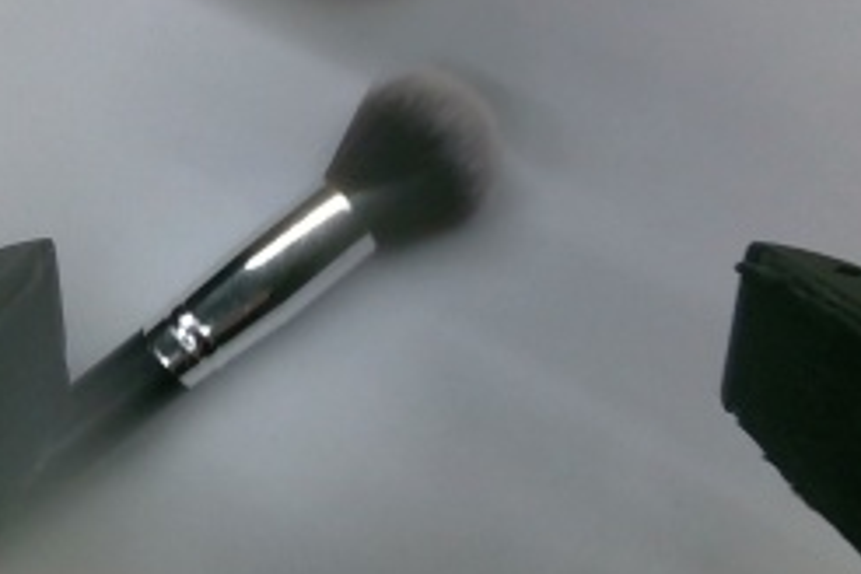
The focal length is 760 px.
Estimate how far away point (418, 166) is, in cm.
15.7
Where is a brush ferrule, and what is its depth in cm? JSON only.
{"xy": [313, 246], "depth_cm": 16.1}
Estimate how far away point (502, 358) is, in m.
0.167
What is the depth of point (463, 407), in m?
0.165
